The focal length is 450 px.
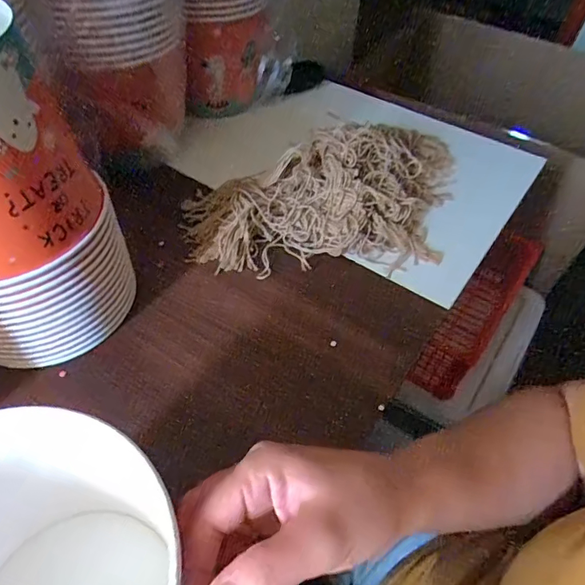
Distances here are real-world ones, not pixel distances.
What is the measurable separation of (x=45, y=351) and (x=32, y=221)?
13.7 centimetres

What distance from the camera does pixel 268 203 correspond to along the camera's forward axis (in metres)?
0.518

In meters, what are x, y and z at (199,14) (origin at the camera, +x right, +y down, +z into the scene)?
(-0.117, -0.348, 0.581)

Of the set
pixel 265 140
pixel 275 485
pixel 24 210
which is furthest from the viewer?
pixel 265 140

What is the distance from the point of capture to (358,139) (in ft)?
1.793

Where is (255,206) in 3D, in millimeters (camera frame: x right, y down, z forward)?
(-42, -96, 506)

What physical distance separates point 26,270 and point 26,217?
0.042 metres

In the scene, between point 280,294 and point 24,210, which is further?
point 280,294

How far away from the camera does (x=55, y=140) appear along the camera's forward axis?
0.313 metres

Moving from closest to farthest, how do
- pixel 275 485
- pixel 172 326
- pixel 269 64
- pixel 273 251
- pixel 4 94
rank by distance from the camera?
pixel 275 485 → pixel 4 94 → pixel 172 326 → pixel 273 251 → pixel 269 64

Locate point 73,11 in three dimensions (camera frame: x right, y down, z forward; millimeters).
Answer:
(-204, -261, 429)

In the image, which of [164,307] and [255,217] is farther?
[255,217]

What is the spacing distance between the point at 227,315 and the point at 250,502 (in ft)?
0.843

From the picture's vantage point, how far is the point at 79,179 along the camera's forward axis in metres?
0.347

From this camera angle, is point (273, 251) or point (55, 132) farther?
point (273, 251)

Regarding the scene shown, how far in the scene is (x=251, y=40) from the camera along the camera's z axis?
24.67 inches

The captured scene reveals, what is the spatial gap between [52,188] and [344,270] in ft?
0.944

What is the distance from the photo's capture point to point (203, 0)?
573 mm

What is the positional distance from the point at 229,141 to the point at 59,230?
44.0cm

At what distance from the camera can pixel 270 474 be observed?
0.207 meters

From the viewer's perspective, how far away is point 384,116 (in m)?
0.799

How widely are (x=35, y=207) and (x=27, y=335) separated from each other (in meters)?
0.132

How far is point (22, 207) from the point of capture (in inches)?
11.68
